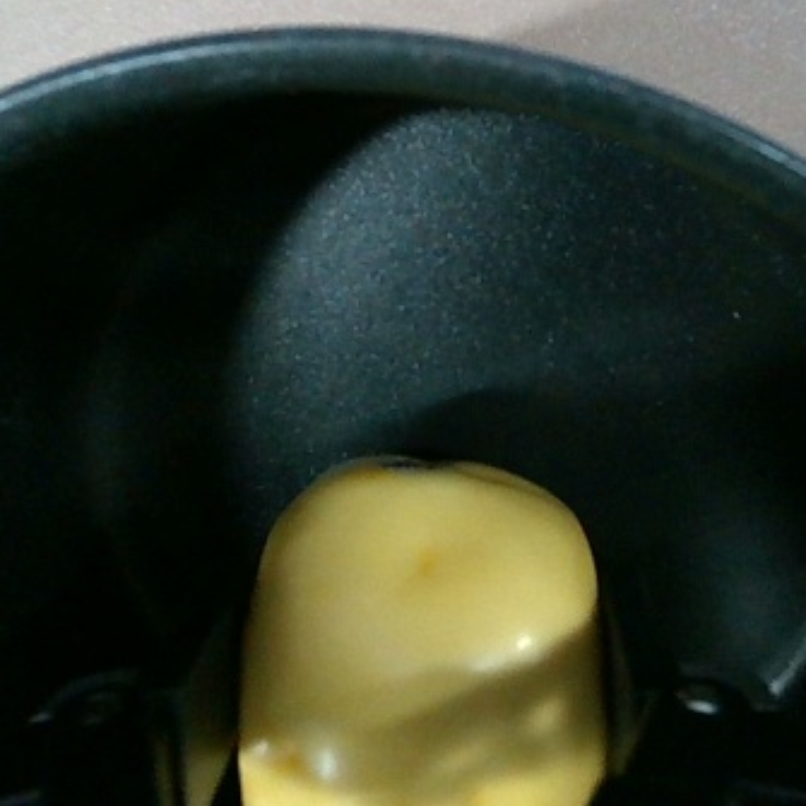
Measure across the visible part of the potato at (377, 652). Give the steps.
Actual size ≈ 5.3 cm
Edges: (244, 652), (602, 652)
Size in the image = 602 − 244 = 358 px
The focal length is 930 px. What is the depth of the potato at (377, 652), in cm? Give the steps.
Distance = focal length × actual size ÷ size in the image = 930 × 5.3 ÷ 358 = 13.8 cm
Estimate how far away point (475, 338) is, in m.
0.170
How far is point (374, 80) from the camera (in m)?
0.073
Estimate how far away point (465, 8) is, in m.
0.160
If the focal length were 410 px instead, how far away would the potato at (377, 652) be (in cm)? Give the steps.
Distance = focal length × actual size ÷ size in the image = 410 × 5.3 ÷ 358 = 6.1 cm
